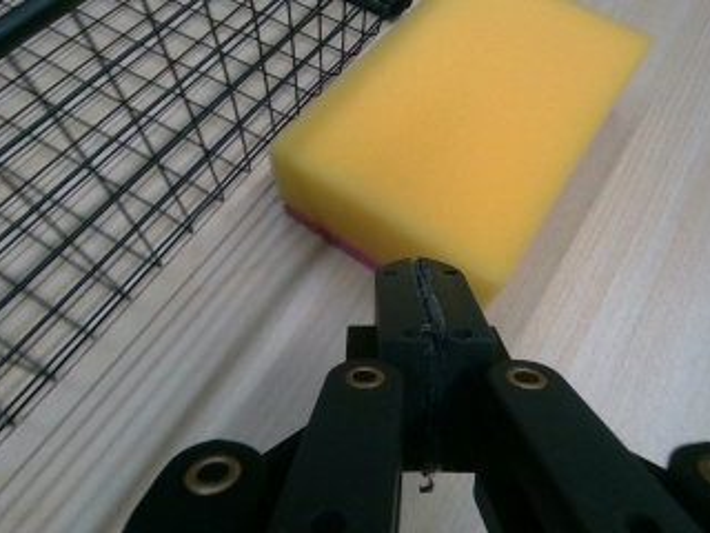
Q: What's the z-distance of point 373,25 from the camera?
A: approximately 189 mm
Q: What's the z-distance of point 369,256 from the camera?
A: approximately 138 mm
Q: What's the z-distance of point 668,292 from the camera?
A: approximately 142 mm
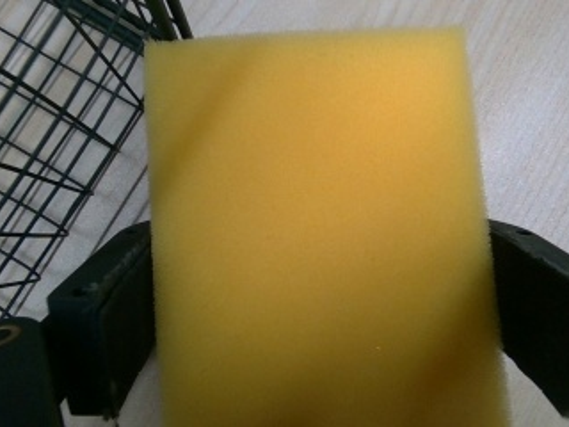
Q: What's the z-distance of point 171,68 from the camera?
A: approximately 70 mm
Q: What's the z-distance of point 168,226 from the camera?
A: approximately 68 mm
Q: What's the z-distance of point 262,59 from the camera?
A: approximately 75 mm
